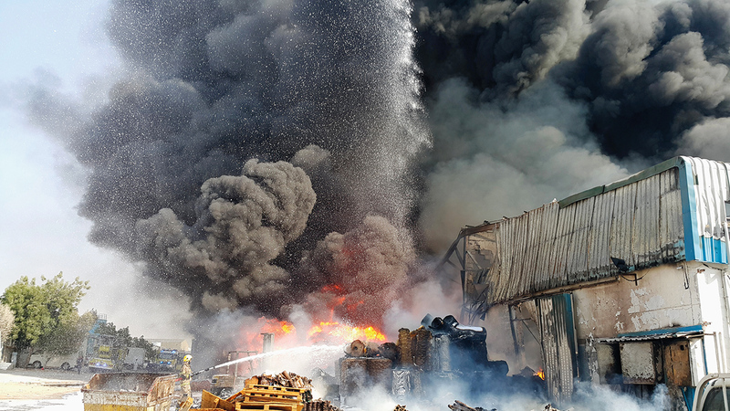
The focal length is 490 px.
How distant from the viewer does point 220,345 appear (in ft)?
113

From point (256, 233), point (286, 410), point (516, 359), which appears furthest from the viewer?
point (256, 233)

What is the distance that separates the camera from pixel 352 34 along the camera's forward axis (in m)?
44.6

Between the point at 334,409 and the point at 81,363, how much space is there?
34889mm

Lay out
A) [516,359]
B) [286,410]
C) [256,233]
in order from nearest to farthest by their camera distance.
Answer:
[286,410] < [516,359] < [256,233]

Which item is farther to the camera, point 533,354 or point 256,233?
point 256,233

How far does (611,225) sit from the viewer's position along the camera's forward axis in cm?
1534

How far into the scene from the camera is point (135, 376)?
464 inches

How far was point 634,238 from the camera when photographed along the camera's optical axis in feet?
47.2

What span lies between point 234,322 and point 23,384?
13.2 meters

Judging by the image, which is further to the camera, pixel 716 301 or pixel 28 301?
pixel 28 301

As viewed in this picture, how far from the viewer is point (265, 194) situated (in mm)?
38781

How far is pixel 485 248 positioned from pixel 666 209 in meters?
10.4

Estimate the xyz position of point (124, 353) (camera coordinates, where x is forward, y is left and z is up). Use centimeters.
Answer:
(3872, 1903, -1166)

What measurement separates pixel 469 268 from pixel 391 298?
9.73 meters

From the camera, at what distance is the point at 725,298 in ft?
41.5

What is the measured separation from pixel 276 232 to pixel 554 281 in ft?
86.6

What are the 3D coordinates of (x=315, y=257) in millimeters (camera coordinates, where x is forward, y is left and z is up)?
(38594, 3923, -4067)

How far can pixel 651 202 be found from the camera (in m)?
14.1

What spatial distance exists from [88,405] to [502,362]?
13.7 m

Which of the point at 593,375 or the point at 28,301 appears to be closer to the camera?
the point at 593,375

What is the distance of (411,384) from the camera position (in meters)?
16.8

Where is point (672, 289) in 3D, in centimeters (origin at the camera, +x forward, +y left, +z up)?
(1321, -829, -225)
